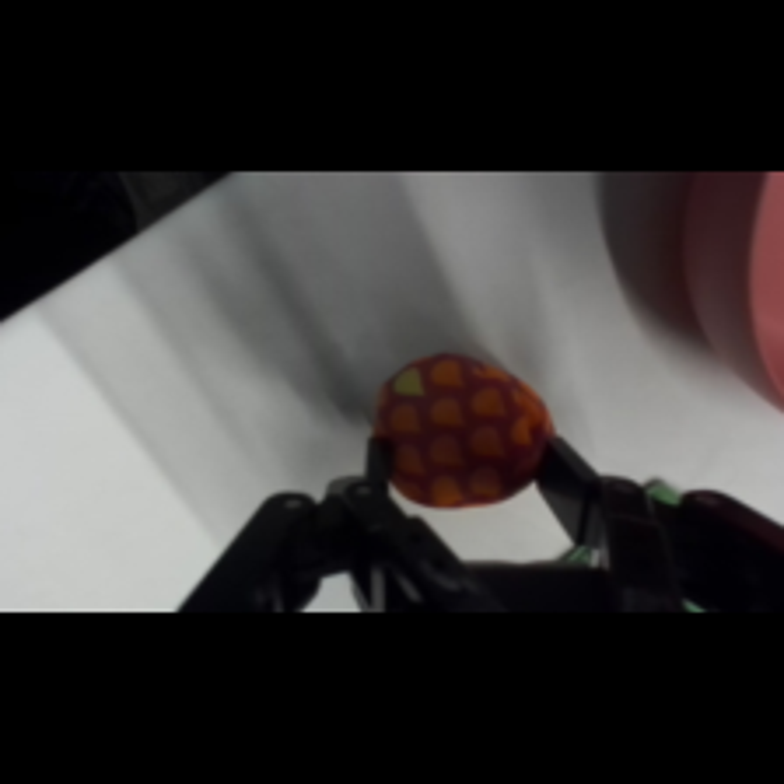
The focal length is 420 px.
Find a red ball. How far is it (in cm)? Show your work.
Location: (460, 432)
Opposite edges: (376, 430), (551, 430)
Apparent size = 551 - 376 = 175 px
True size ≈ 6.1 cm
Depth = focal length · true size / apparent size = 420 · 6.1 / 175 = 14.6 cm
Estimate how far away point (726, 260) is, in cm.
12.3
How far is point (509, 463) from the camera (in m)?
0.143
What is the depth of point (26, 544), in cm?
20.4
